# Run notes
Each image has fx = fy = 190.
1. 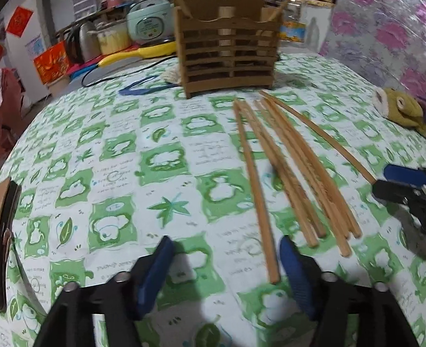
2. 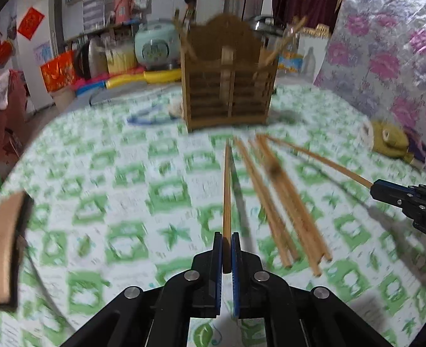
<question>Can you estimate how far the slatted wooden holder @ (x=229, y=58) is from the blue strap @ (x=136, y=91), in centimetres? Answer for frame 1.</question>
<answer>15.5</answer>
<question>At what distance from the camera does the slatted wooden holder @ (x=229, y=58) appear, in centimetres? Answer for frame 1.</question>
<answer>23.4</answer>
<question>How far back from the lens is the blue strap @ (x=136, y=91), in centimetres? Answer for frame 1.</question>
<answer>27.9</answer>
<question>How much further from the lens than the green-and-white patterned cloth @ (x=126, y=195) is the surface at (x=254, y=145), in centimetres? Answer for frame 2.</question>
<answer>8.0</answer>
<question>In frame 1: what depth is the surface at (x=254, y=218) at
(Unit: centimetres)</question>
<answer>13.2</answer>
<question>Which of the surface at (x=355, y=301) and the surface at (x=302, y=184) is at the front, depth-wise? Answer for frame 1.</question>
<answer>surface at (x=355, y=301)</answer>
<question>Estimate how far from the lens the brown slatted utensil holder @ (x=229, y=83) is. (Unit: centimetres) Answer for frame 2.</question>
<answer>26.9</answer>
